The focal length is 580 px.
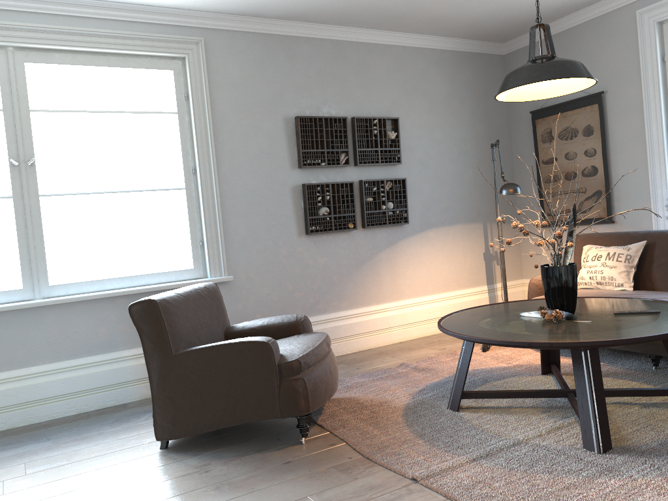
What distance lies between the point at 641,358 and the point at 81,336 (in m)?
3.73

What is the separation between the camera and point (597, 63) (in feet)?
16.4

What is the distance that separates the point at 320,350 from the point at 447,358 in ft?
4.87

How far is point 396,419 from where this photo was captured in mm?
3089

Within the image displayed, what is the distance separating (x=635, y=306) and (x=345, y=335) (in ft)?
7.74

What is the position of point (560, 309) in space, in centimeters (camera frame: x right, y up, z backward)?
(117, -32, -299)

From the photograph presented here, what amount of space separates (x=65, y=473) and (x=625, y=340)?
263 cm

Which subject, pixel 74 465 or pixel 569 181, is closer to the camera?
pixel 74 465

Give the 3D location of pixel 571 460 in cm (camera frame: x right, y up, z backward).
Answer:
(98, -88, -239)

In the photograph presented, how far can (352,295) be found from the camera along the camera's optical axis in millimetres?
4941

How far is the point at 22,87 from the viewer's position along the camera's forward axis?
377cm

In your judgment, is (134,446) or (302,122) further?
(302,122)

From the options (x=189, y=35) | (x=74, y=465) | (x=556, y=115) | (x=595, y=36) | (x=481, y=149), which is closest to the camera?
(x=74, y=465)

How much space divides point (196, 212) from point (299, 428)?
2.03 metres

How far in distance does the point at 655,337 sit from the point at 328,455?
1.52 metres

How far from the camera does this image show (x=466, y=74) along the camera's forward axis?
564 cm

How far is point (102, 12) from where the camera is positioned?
3.96 meters

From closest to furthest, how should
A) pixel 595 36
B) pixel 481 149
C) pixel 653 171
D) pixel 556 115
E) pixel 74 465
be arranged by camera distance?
pixel 74 465 → pixel 653 171 → pixel 595 36 → pixel 556 115 → pixel 481 149

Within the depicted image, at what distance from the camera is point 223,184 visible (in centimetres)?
439

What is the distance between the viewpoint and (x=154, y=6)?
161 inches

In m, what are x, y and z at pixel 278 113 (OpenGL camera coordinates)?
(-0.44, 1.07, -4.63)

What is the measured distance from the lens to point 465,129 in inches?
221

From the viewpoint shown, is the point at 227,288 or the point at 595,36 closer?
the point at 227,288
